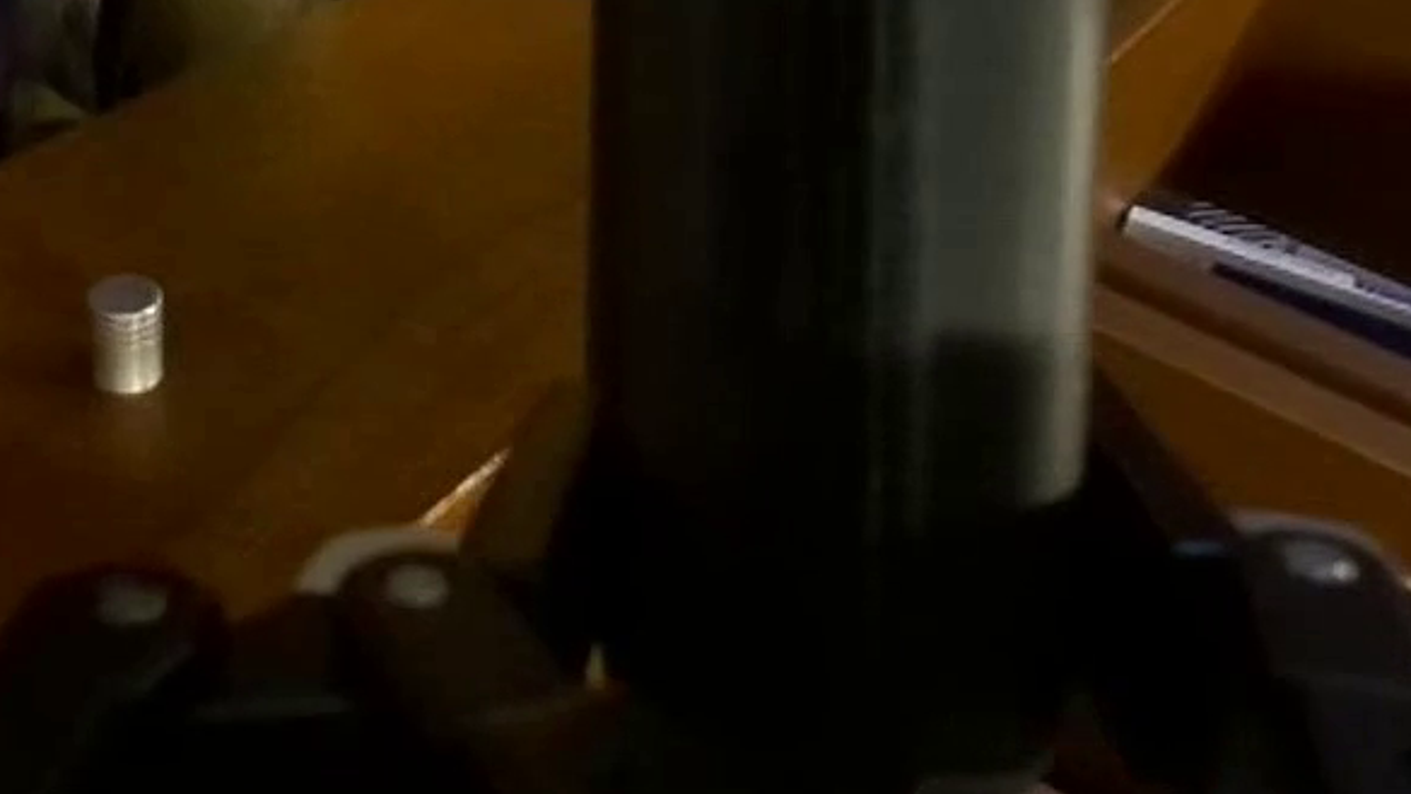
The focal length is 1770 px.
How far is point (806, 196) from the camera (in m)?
0.136
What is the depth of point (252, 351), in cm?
30.2
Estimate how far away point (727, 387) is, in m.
0.141
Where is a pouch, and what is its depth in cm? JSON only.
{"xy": [847, 1], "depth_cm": 13.2}
